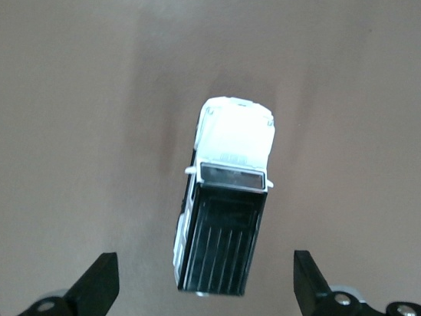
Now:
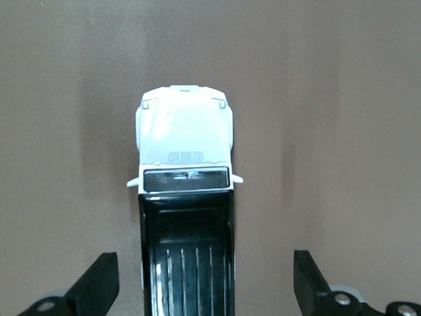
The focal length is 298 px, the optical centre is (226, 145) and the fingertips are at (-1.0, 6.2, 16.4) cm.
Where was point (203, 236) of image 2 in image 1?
[238, 223]
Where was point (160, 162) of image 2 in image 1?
[213, 158]
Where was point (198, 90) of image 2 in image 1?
[252, 106]
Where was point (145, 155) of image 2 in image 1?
[203, 150]
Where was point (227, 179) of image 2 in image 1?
[263, 182]
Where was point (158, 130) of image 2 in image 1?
[216, 133]
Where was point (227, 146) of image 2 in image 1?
[266, 156]
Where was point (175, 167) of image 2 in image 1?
[224, 165]
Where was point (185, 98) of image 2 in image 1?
[241, 112]
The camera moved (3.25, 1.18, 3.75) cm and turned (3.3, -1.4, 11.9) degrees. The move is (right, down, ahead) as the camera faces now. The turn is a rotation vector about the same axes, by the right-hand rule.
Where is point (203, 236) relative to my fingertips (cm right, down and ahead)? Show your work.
Match in image 1: (238, 223)
Lens distortion: small
Corrected for the turn = (238, 223) rotated by (-3.3, 1.4, -11.9) degrees = (263, 237)
Parallax in x = 263 - 203 = 60 px
Pixels from centre = 263 - 226 = 37 px
Depth = (focal length × move right - pixels from centre × move ahead) / parallax = (298 × 3.25 - 37 × 3.75) / 60 = (968.5 - 138.75) / 60 = 829.75 / 60 = 13.8 cm
Right of the camera = (x - centre x) × depth / focal length = (203 - 226) × 13.8 / 298 = -1.1 cm
Down from the camera = (y - centre y) × depth / focal length = (236 - 145) × 13.8 / 298 = 4.2 cm
Offset = (right, down, depth) - fingertips = (-1.1, 4.2, 13.8) - (-1.0, 6.2, 16.4) = (-0.1, -2.0, -2.6) cm
Would the fingertips close on that exact spot? no
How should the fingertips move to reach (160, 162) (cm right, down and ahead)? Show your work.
Match in image 1: (213, 158)
Lens distortion: small
Corrected for the turn = (213, 158) rotated by (-3.3, 1.4, -11.9) degrees = (225, 177)
Parallax in x = 225 - 160 = 65 px
Pixels from centre = 225 - 226 = -1 px
Depth = (focal length × move right - pixels from centre × move ahead) / parallax = (298 × 3.25 - (-1) × 3.75) / 65 = (968.5 - (-3.75)) / 65 = 972.25 / 65 = 15.0 cm
Right of the camera = (x - centre x) × depth / focal length = (160 - 226) × 15.0 / 298 = -3.3 cm
Down from the camera = (y - centre y) × depth / focal length = (162 - 145) × 15.0 / 298 = 0.9 cm
Offset = (right, down, depth) - fingertips = (-3.3, 0.9, 15.0) - (-1.0, 6.2, 16.4) = (-2.3, -5.3, -1.4) cm
Would the fingertips close on that exact spot? no
